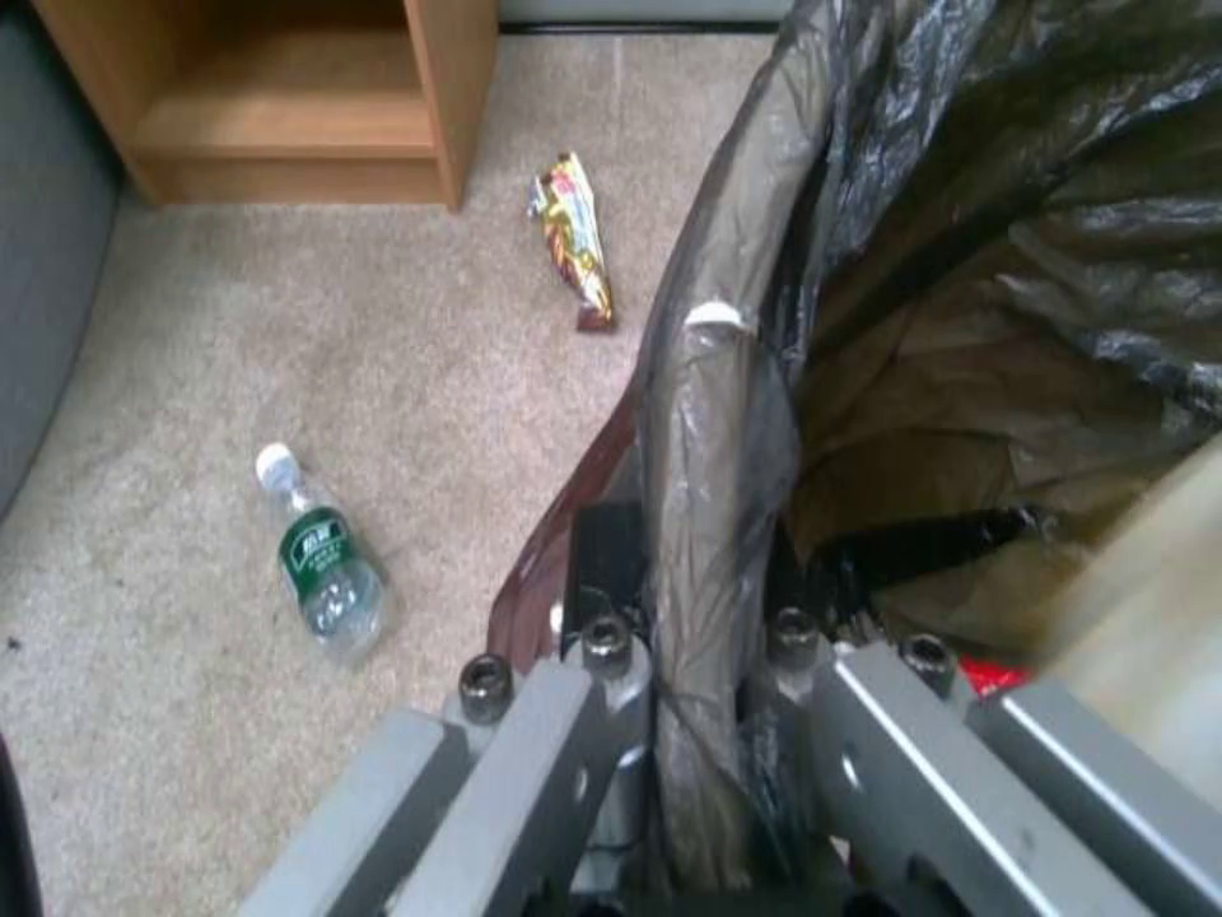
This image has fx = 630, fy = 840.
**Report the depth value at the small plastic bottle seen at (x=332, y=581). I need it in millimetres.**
518 mm

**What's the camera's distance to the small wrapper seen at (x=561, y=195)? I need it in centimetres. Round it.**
75 cm

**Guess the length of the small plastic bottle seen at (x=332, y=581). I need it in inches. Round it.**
8 in

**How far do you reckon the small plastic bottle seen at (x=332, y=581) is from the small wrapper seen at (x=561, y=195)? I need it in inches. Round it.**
17 in

